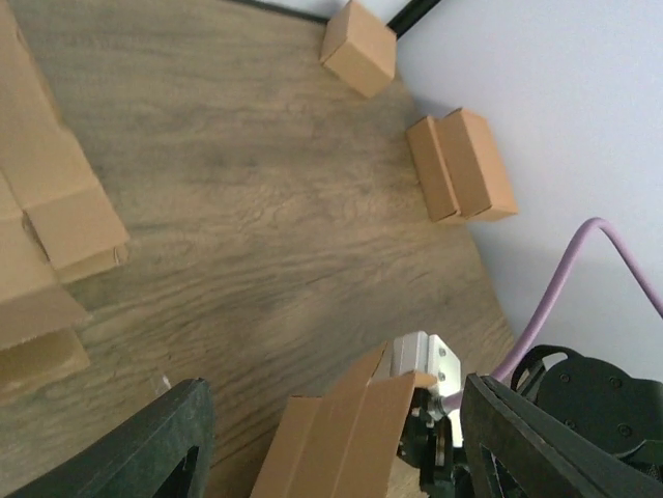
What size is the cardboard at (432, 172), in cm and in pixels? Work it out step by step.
True span ≈ 18.6 cm
Endpoints: (418, 122), (447, 222)
Span in the image = √((447 − 418)² + (222 − 122)²) = 104 px
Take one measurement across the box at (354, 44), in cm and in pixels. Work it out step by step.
True span ≈ 14.4 cm
Endpoints: (327, 24), (394, 74)
Span in the image = √((394 − 327)² + (74 − 24)²) = 84 px
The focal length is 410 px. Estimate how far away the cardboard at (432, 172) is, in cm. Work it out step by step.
Distance from the camera = focal length × true span / span in the image = 410 × 18.6 / 104 = 73.3 cm
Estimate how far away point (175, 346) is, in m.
0.36
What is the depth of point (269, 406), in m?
0.40
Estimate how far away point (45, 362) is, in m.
0.27
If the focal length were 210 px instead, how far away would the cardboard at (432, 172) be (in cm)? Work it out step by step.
Distance from the camera = focal length × true span / span in the image = 210 × 18.6 / 104 = 37.6 cm
